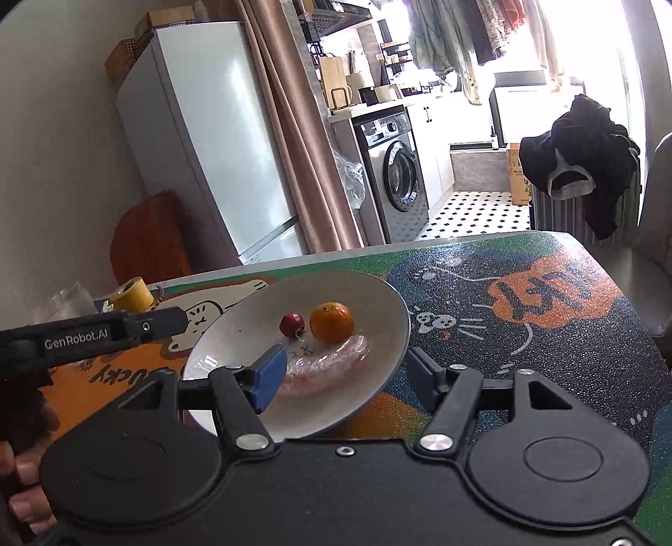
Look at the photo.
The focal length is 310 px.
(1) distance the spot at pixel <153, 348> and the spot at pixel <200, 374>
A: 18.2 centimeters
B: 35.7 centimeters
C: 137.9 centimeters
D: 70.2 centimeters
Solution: A
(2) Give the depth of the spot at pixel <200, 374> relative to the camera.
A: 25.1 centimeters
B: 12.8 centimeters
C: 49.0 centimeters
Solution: A
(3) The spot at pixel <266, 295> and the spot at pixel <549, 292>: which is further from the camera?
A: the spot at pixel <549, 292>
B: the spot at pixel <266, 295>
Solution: B
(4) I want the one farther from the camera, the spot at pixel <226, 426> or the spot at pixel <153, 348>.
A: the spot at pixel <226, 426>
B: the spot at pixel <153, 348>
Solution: B
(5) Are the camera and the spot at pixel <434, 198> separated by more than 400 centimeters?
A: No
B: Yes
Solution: A
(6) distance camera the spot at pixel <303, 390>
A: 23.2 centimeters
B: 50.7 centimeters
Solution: A
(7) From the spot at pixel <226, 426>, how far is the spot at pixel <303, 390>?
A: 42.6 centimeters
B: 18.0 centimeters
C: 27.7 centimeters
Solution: B
